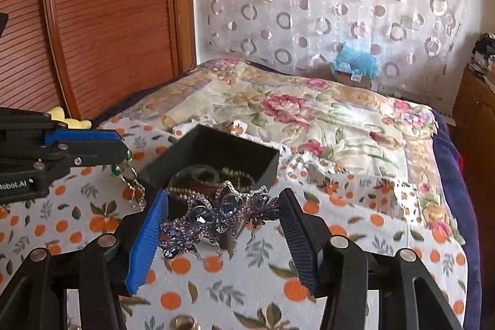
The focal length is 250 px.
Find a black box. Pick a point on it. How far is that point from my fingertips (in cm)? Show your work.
Where the fingertips would meet: at (225, 200), depth ≈ 12.9 cm
Black box: at (205, 145), depth ≈ 35.6 cm
Ahead = object depth - fingertip depth = 35.6 - 12.9 = 22.7 cm
Right of the fingertips ≈ -2.7 cm
Down from the fingertips ≈ -1.8 cm
Total distance = √(ahead² + right² + down²) = √(22.7² + (-2.7)² + (-1.8)²) = 22.9 cm
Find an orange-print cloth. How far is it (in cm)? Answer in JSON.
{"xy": [258, 319], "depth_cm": 18.0}
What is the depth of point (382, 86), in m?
1.645
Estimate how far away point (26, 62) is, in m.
0.650
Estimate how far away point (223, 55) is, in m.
2.268
